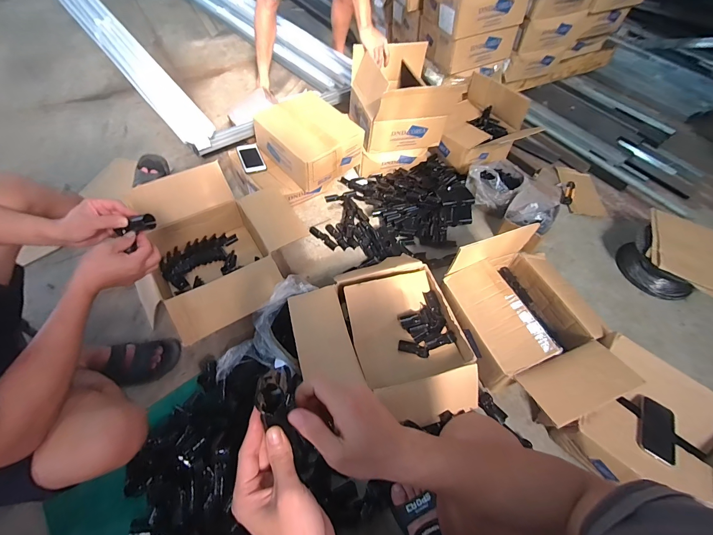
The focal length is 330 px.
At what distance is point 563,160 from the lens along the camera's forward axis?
1.46 m

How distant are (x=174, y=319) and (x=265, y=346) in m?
0.25

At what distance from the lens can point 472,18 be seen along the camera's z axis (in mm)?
1230

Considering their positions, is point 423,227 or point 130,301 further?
point 423,227

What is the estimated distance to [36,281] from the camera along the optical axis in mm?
1001

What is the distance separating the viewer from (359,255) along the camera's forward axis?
45.46 inches

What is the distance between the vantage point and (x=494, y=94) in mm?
1361

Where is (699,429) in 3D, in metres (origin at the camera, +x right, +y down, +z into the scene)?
(0.791, 0.374, 0.765)

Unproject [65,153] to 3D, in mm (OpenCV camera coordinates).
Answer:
(-1276, -501, 1456)

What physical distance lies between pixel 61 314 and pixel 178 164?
3.416 feet

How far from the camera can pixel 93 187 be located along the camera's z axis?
124.4cm

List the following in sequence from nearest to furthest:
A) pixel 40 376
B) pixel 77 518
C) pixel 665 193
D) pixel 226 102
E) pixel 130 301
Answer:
pixel 40 376, pixel 77 518, pixel 130 301, pixel 665 193, pixel 226 102

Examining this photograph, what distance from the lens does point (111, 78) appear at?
176.3 cm

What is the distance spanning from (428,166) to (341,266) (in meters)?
0.62

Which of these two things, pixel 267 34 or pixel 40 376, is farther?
pixel 267 34

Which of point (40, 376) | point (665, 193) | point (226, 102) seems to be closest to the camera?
point (40, 376)

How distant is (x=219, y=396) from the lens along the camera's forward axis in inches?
33.06

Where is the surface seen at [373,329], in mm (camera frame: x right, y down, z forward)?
(44, 168, 891)

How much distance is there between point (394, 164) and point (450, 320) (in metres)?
0.74

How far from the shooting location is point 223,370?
88.2 centimetres

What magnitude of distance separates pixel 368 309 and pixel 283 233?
14.87 inches

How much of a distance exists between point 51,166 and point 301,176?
3.652 ft

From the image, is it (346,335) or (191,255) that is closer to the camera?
(346,335)
